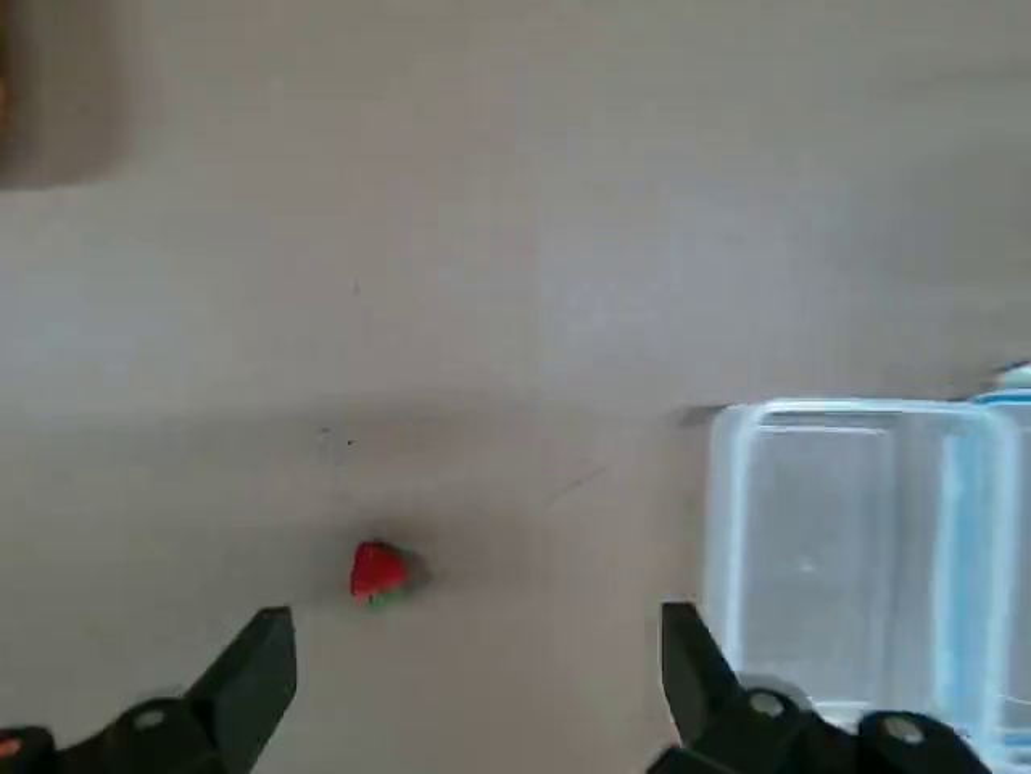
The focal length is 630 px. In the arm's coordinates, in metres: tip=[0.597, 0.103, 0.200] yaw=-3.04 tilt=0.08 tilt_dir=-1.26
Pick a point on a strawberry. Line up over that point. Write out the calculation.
Strawberry: pixel (379, 571)
Where the gripper would land: (510, 473)
Gap right in the picture ≈ -0.071 m
Gap up in the picture ≈ -0.050 m
Picture right, in the arm's axes = (cos(yaw), sin(yaw)) = (cos(-3.04), sin(-3.04)) = (-0.995, -0.101)
Picture up, in the arm's axes = (-sin(yaw), cos(yaw)) = (0.101, -0.995)
Move = gap right · picture right + gap up · picture up = -0.071 · (-0.995, -0.101) + (-0.050) · (0.101, -0.995) = (0.066, 0.057) m
New position = tip + move = (0.597, 0.103) + (0.066, 0.057) = (0.663, 0.160) m
Distance to move = √(0.066² + 0.057²) = 0.087 m
Lined up to begin with (within 0.02 m)? 0.087 ≥ 0.02, so no
